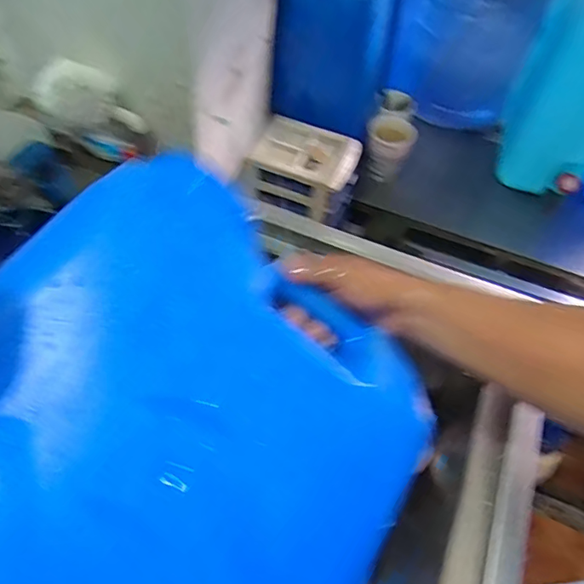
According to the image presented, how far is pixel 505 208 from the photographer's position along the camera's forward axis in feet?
3.440

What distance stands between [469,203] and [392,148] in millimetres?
196

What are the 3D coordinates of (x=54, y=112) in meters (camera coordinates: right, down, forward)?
(-0.273, -0.207, 0.594)

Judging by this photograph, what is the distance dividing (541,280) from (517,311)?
68.4 centimetres

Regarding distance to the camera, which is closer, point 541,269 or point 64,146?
point 64,146

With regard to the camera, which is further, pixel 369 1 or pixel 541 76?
pixel 541 76

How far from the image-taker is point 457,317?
16.60 inches

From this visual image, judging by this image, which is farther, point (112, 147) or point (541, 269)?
point (541, 269)

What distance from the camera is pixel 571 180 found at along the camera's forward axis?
3.498 ft

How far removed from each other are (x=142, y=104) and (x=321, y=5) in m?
0.366

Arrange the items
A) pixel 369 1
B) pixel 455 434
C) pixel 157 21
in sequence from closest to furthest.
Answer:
pixel 157 21
pixel 455 434
pixel 369 1

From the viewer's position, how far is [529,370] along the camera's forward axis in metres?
0.398

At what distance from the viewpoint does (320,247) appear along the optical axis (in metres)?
0.643

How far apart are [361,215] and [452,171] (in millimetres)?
224

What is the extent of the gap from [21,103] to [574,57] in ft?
3.215

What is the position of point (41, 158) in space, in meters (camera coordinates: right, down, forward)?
(-0.287, -0.153, 0.591)

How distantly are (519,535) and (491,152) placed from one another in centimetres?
103.3

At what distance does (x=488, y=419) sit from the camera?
0.531 m

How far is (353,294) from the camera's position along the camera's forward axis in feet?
1.471

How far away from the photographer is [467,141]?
49.64 inches

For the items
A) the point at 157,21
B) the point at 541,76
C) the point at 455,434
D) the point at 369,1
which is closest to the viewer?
the point at 157,21

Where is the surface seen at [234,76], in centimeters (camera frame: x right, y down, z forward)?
(-8.0, -30.1, 71.9)

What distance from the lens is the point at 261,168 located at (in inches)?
33.92
